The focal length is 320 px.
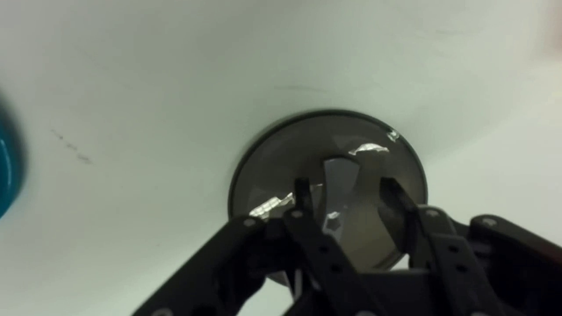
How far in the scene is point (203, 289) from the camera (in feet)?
0.288

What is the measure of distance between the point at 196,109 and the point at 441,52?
129 mm

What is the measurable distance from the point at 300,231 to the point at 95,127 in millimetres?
125

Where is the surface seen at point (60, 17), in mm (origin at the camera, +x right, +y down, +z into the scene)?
(-104, -66, 151)

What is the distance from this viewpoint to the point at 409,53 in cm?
16.3

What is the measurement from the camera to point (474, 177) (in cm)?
18.7

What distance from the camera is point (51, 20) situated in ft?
0.496

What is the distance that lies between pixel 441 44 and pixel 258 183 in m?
0.118

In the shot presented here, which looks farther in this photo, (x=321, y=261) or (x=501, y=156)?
(x=501, y=156)

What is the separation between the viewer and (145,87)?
6.41 inches

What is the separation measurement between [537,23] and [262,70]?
0.139 meters

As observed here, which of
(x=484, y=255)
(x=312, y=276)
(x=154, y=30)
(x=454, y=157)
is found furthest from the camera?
(x=454, y=157)

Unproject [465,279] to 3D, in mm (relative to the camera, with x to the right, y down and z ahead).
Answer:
(48, 31, 84)

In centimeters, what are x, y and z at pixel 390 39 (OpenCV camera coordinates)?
(5.4, -5.9, 16.1)

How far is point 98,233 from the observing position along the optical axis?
0.188 meters

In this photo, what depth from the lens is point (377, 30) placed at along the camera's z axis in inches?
6.25

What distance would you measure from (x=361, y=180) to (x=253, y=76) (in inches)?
3.15

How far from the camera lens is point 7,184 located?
0.541 ft

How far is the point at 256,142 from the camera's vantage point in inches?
6.86

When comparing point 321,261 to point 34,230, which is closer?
point 321,261

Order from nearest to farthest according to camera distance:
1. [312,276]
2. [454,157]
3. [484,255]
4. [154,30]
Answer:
[312,276], [484,255], [154,30], [454,157]

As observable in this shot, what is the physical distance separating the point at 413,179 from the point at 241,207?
9.8cm

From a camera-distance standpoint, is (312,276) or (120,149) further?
(120,149)
